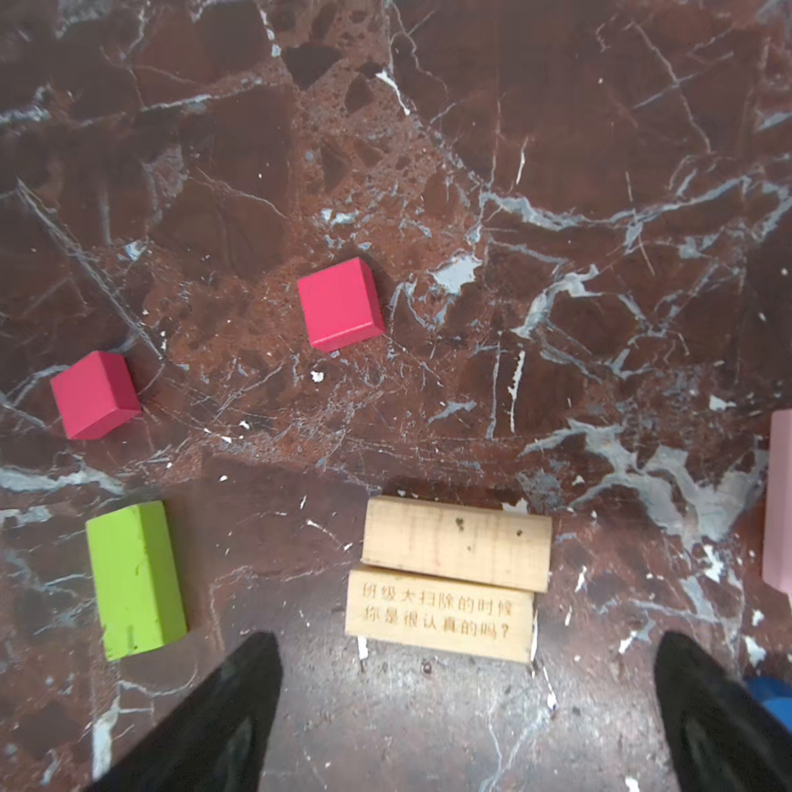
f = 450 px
Prompt: In this frame rotated by 180 degrees, is the tan bar located at (486, 546) to the right or left of the lime-green bar located at (129, 537)?
Response: left

Prompt: Would a right-to-left scan of this photo reach the lime-green bar located at (129, 537) before the tan bar located at (486, 546)?
Response: no

